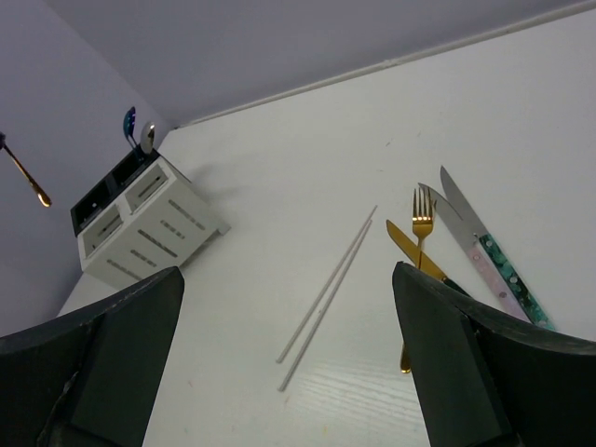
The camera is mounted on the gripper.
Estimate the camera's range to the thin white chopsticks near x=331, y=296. 0.439 metres
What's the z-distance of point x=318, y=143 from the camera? 0.626 metres
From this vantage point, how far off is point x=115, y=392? 0.095 metres
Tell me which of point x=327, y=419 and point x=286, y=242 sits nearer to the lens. point x=327, y=419
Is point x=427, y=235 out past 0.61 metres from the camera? no
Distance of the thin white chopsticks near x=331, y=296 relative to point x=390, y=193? 0.157 metres
